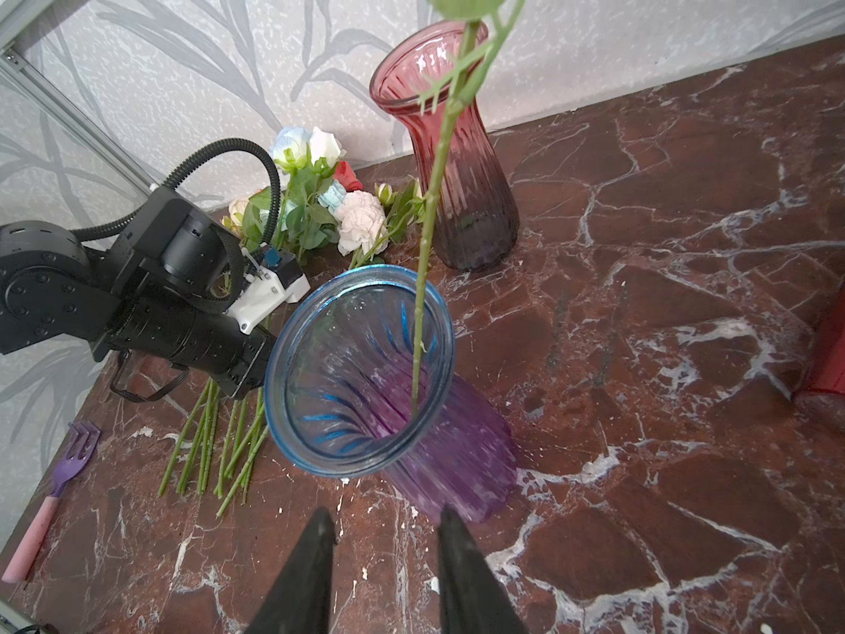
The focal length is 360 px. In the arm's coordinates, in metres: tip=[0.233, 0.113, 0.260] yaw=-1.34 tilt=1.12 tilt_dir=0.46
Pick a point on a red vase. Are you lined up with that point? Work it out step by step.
Red vase: pixel (479, 216)
Where the gripper would land, going straight down: (513, 558)
Gap right in the image: about 0.036 m, ignoring height (the point only appears left of the landing spot because of the viewpoint)
Gap up in the image: about 0.277 m
Image right, in the arm's axes = (cos(yaw), sin(yaw)) = (cos(-1.34), sin(-1.34)) = (0.229, -0.973)
Image up, in the arm's axes = (-sin(yaw), cos(yaw)) = (0.973, 0.229)
Move = gap right * image right + gap up * image up = 0.036 * (0.229, -0.973) + 0.277 * (0.973, 0.229) = (0.278, 0.028) m
New position = tip + move = (0.233, 0.113) + (0.278, 0.028) = (0.511, 0.141) m
Distance to move = sqrt(0.278^2 + 0.028^2) = 0.279 m
Lined up (within 0.02 m)? 0.279 >= 0.02, so no
